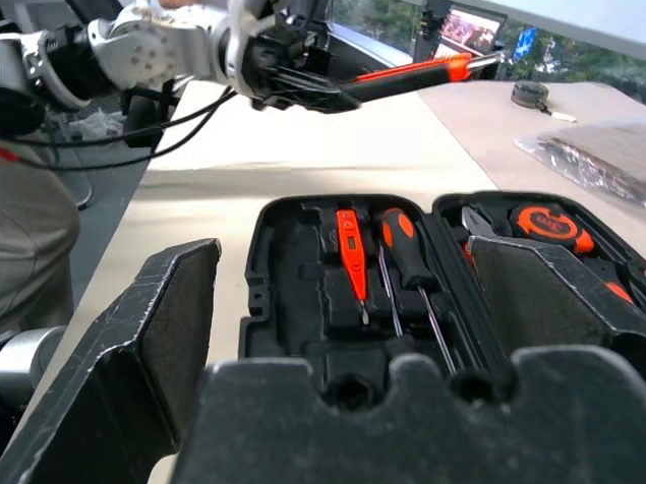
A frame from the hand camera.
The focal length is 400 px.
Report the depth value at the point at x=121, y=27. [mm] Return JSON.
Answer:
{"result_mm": 295}
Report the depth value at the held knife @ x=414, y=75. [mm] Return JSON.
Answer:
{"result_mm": 297}
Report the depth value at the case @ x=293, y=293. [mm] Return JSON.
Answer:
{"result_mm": 282}
